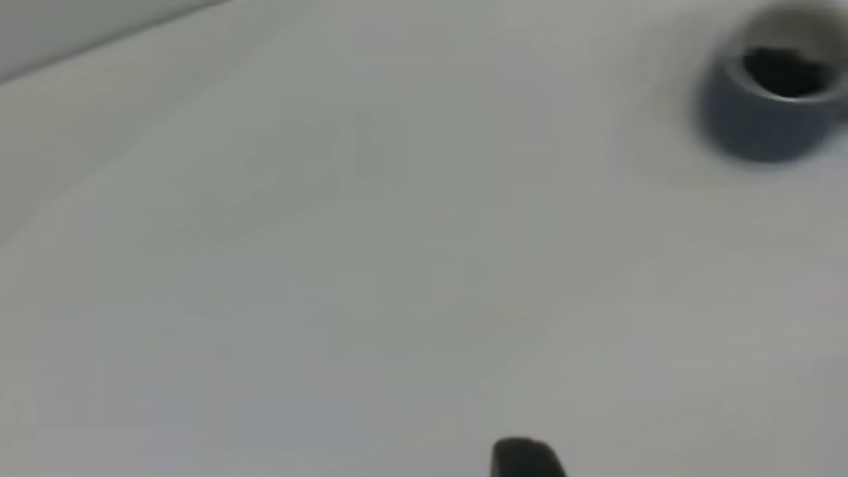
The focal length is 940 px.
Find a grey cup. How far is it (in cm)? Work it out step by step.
Pixel: (760, 122)
Opposite edges: (773, 0), (773, 161)
Apparent size = 161 - 0 = 161 px
Physical size: about 10.2 cm
Depth = focal length * physical size / apparent size = 940 * 10.2 / 161 = 59.6 cm
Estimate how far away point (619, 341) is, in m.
0.629
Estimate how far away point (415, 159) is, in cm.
69.8
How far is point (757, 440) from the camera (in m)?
0.593
